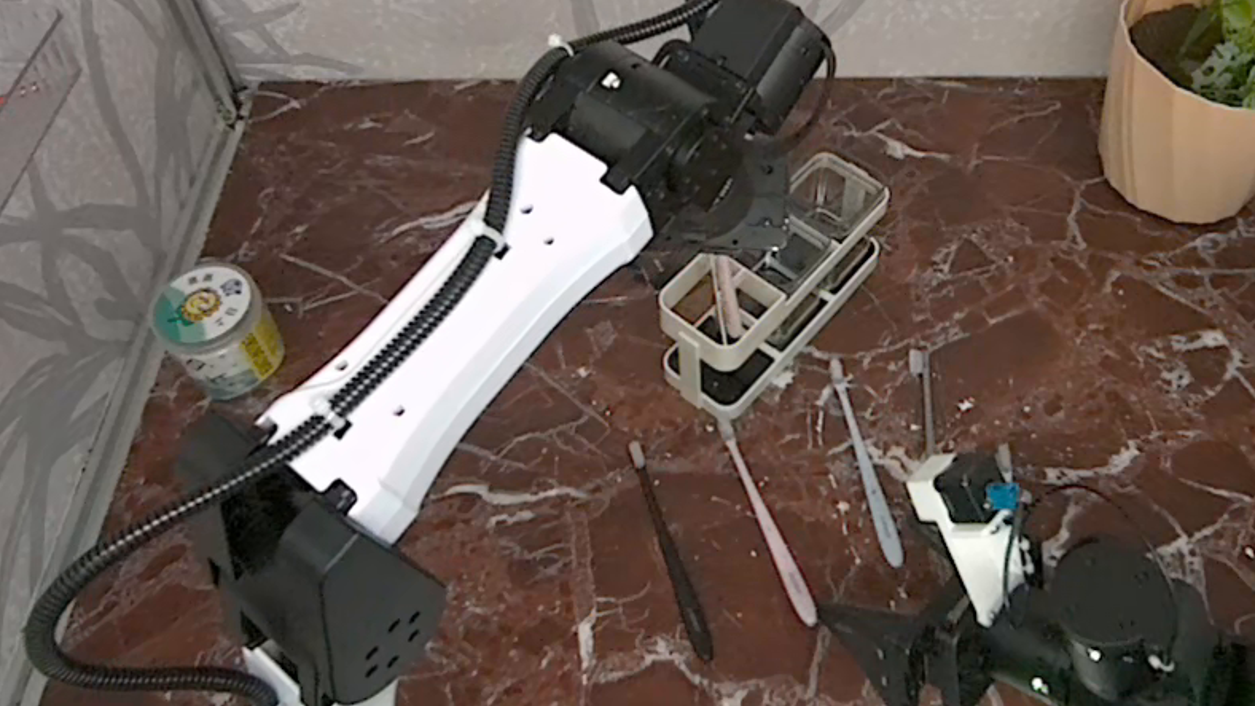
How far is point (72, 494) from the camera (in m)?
1.00
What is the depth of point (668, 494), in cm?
94.1
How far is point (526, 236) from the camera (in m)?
0.50
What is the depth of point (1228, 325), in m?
1.05
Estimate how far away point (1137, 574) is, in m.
0.59
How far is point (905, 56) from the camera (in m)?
1.25
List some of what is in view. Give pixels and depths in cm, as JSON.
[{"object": "black toothbrush", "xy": [701, 627], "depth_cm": 87.7}, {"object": "pink toothbrush near holder", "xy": [798, 588], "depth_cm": 88.6}, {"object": "peach ribbed flower pot", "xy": [1169, 144], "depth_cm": 102.2}]
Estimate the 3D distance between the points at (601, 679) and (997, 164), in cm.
61.4
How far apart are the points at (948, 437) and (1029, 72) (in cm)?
46.0
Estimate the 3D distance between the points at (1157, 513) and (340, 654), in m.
0.68
